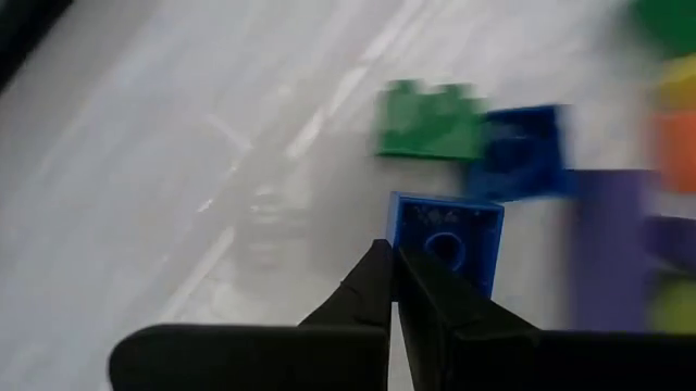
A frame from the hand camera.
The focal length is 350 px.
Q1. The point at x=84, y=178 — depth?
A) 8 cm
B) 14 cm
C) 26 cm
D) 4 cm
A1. B) 14 cm

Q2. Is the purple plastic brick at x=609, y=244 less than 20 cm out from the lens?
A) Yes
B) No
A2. A) Yes

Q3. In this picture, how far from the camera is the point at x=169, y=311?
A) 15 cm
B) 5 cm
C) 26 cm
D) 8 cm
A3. A) 15 cm

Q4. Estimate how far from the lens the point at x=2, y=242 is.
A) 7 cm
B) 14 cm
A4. B) 14 cm

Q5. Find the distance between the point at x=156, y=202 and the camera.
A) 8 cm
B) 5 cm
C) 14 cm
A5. C) 14 cm

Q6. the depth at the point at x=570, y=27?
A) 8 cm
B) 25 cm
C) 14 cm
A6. C) 14 cm

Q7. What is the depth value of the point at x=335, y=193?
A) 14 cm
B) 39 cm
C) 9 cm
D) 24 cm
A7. A) 14 cm

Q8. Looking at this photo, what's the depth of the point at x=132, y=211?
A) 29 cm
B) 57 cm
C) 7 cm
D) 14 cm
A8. D) 14 cm

